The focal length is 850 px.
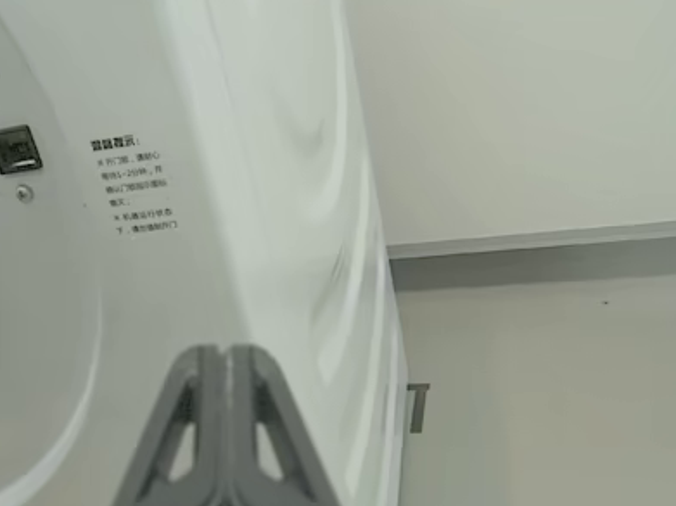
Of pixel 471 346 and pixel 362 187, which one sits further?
pixel 471 346

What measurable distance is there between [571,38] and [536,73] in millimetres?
43

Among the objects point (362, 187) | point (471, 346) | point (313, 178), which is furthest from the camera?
point (471, 346)

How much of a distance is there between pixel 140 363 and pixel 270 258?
84 millimetres

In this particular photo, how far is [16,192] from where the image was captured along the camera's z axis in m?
0.385

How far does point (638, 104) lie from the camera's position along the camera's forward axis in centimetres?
92.6

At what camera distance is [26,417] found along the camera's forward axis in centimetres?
44.6

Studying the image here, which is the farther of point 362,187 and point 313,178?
point 362,187

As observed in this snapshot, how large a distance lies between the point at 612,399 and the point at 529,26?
1.228ft

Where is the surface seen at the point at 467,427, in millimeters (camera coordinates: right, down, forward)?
(129, 177, 876)

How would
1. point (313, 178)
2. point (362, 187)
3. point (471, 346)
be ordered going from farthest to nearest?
point (471, 346) → point (362, 187) → point (313, 178)

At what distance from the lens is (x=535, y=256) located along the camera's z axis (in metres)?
1.166

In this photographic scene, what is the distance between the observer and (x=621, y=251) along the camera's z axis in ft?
3.738

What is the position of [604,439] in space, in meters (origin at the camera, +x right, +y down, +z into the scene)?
(0.246, 0.176, 0.827)

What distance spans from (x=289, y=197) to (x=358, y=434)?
21.3cm

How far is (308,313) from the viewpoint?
19.79 inches

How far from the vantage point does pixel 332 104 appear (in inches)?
26.78

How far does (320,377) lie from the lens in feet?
1.666

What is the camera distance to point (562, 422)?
859 mm

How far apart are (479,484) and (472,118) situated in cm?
38.3

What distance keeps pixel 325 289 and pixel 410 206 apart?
454 mm

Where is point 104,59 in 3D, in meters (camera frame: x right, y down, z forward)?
(-0.093, -0.077, 0.335)
